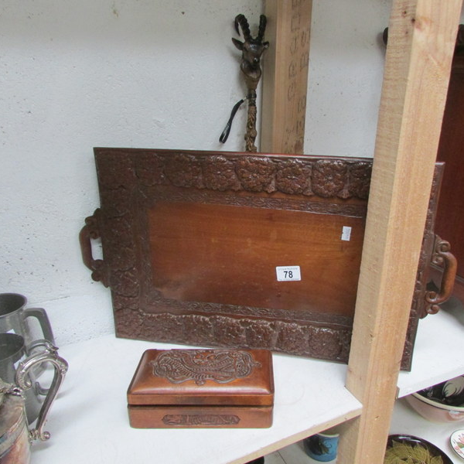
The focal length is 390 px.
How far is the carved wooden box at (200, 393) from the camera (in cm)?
51.1
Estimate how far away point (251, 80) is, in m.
0.639
